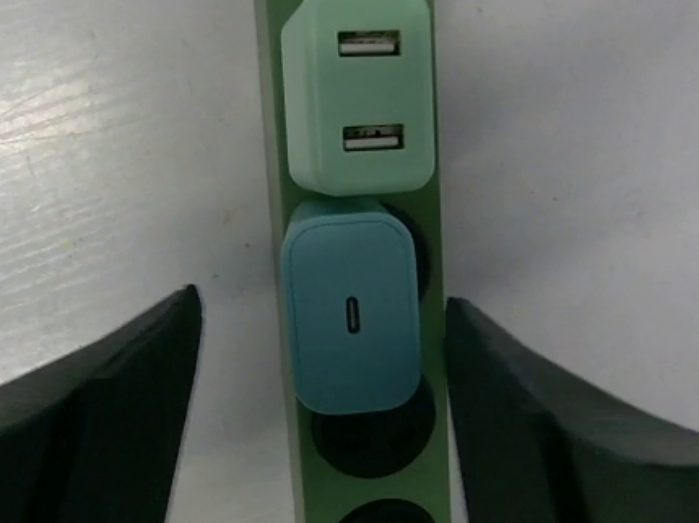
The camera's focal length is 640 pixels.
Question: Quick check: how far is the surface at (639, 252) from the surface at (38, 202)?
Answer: 20.1 cm

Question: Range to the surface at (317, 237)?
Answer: 12.7 cm

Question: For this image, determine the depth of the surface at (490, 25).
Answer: 20.2 cm

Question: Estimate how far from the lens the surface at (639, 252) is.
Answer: 23.0 cm

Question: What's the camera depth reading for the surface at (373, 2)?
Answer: 11.9 cm

